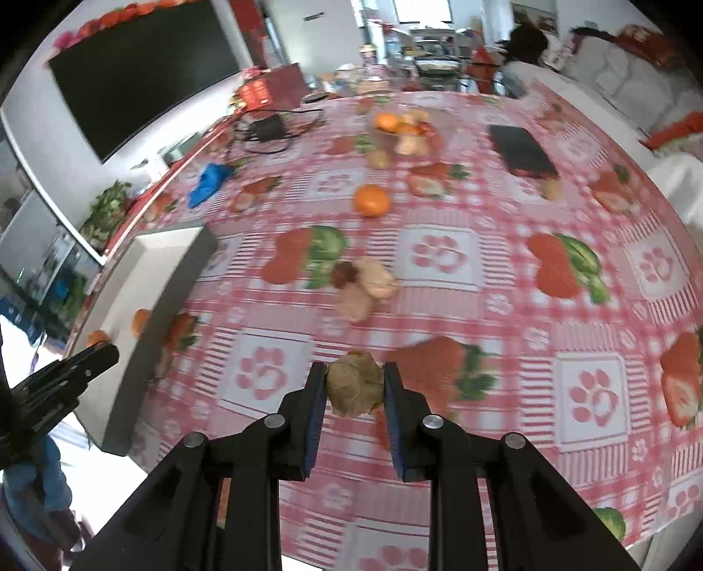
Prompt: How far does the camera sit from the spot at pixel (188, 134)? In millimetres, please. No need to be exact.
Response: 1704

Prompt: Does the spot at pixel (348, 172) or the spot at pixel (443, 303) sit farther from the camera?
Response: spot at pixel (348, 172)

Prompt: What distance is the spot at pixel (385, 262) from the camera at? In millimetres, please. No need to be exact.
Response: 231

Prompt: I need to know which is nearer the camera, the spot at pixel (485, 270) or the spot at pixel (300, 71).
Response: spot at pixel (485, 270)

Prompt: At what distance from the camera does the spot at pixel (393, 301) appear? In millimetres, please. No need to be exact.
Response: 207

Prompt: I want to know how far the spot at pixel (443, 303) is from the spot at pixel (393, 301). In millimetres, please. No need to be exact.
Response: 38

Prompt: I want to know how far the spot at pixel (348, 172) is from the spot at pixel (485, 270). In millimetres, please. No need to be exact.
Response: 223

